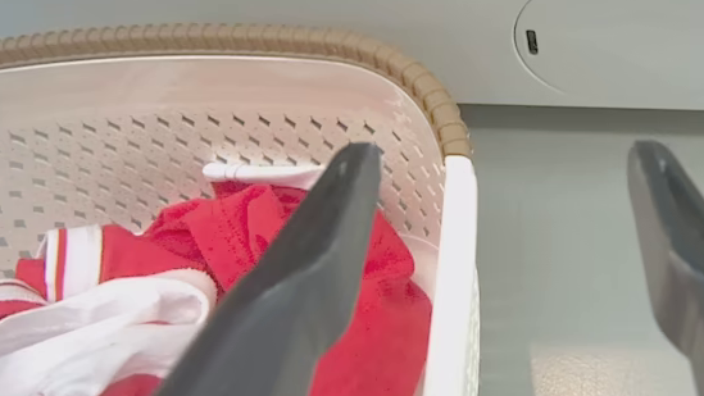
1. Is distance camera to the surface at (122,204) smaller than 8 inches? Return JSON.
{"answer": false}
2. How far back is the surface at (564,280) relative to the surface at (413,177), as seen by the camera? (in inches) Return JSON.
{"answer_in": 1.9}
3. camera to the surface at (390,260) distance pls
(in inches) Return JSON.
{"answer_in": 11.6}
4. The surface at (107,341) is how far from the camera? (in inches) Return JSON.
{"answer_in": 11.5}
